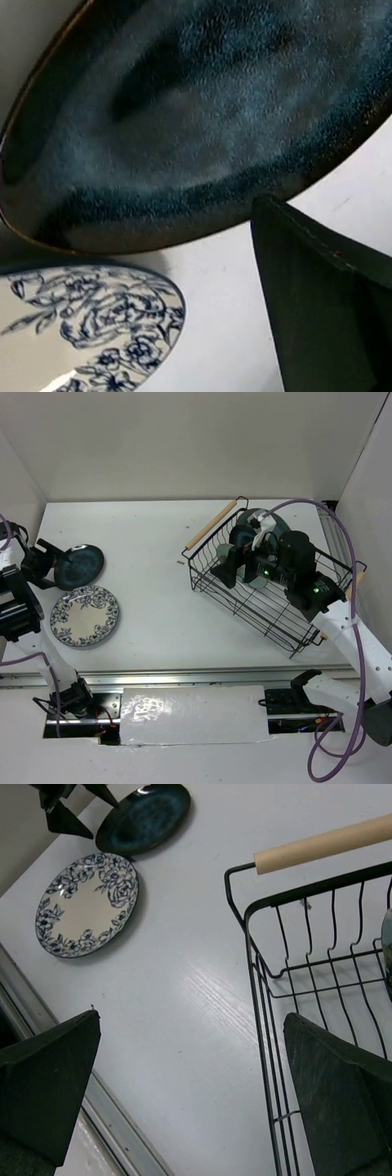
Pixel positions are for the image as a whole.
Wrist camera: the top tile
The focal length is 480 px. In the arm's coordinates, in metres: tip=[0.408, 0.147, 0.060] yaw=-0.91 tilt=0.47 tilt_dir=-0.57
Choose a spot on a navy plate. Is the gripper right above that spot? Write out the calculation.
Navy plate: at (236, 45)
Going straight down, the gripper lands at: (84, 138)
Error right in the picture ~ 0.062 m
Error up in the picture ~ 0.023 m
Picture right, in the arm's axes = (cos(yaw), sin(yaw)) = (cos(-0.91), sin(-0.91)) = (0.614, -0.790)
Picture up, in the arm's axes = (-sin(yaw), cos(yaw)) = (0.790, 0.614)
Move = error right * picture right + error up * picture up = 0.062 * (0.614, -0.790) + 0.023 * (0.790, 0.614) = (0.056, -0.035) m
Target = tip + move = (0.408, 0.147) + (0.056, -0.035) = (0.464, 0.112) m
Distance to move = sqrt(0.056**2 + (-0.035)**2) = 0.066 m
Lined up (within 0.02 m)? 0.066 >= 0.02, so no
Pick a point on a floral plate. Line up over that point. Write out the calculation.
Floral plate: at (79, 335)
Going straight down, the gripper lands at: (84, 138)
Error right in the picture ~ -0.013 m
Error up in the picture ~ -0.149 m
Picture right, in the arm's axes = (cos(yaw), sin(yaw)) = (cos(-0.91), sin(-0.91)) = (0.614, -0.790)
Picture up, in the arm's axes = (-sin(yaw), cos(yaw)) = (0.790, 0.614)
Move = error right * picture right + error up * picture up = -0.013 * (0.614, -0.790) + (-0.149) * (0.790, 0.614) = (-0.126, -0.081) m
Target = tip + move = (0.408, 0.147) + (-0.126, -0.081) = (0.282, 0.066) m
Distance to move = sqrt((-0.126)**2 + (-0.081)**2) = 0.150 m
Lined up before the move (within 0.02 m)? 0.150 >= 0.02, so no
